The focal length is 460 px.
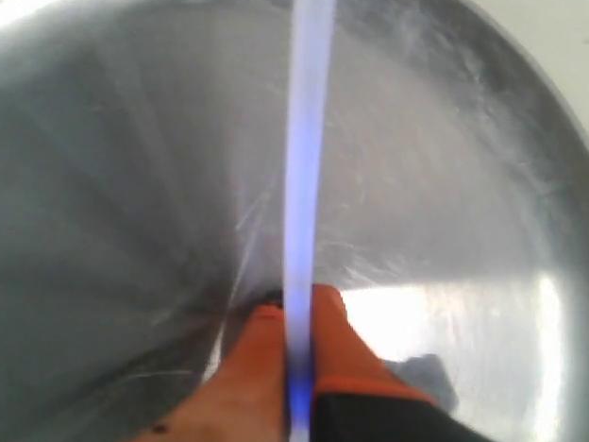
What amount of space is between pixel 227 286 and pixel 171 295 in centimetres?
1.6

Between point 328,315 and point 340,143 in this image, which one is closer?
point 328,315

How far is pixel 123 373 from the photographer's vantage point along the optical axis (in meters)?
0.133

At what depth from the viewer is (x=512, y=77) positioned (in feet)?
0.497

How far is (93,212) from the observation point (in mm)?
136

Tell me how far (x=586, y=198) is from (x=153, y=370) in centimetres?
14.4

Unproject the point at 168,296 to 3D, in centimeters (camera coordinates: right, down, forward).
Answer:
(-3.7, 2.2, 13.7)

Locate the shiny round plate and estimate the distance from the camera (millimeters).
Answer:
[483,182], 155 millimeters

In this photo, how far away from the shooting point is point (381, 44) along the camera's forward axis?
0.491 ft

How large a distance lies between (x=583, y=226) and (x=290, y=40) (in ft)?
0.365

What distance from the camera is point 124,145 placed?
0.458ft

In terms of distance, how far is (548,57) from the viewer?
0.560ft

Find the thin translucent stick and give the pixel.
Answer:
(304, 154)

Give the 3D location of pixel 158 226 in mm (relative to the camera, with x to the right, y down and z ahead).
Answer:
(-40, 1, 138)

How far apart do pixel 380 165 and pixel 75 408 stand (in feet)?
0.371

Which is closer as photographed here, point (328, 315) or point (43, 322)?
point (328, 315)

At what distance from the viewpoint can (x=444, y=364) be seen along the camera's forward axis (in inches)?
5.79

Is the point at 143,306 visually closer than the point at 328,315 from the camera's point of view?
No

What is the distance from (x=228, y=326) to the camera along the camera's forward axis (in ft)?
0.454
